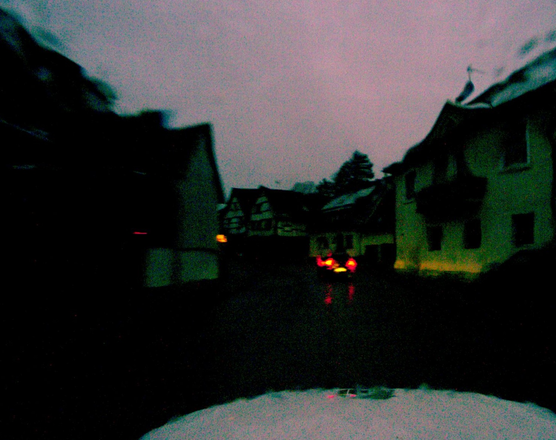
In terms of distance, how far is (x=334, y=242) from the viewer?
38839 mm

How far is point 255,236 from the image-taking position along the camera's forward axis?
47604mm

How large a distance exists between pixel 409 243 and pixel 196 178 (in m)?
12.8

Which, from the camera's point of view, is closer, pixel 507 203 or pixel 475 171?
pixel 507 203

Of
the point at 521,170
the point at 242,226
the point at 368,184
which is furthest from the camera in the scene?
the point at 242,226

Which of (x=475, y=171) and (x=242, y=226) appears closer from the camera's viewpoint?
(x=475, y=171)

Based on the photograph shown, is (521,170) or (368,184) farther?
(368,184)

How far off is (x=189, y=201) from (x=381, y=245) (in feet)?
75.2

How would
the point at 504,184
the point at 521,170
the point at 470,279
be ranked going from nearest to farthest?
the point at 521,170
the point at 504,184
the point at 470,279

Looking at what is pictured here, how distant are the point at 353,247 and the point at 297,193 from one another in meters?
16.5

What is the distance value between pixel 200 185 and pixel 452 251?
11368 millimetres

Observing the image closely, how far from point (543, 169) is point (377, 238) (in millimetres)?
21265

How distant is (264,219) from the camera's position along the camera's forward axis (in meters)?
46.4

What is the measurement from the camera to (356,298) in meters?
11.3

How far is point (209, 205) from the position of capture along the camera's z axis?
1426 cm

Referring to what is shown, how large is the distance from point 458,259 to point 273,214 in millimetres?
30345

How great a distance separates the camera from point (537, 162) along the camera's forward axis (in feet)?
37.8

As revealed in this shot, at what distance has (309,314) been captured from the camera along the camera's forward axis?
8540 mm

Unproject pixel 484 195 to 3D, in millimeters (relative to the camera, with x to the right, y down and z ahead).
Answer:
(8634, -1078, 14149)

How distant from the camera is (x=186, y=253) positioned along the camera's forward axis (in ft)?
39.7

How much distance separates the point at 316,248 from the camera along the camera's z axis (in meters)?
42.7

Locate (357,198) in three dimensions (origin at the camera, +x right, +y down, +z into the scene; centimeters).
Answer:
(821, -229, 3778)

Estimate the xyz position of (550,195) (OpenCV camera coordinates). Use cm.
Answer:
(914, -90, 1083)
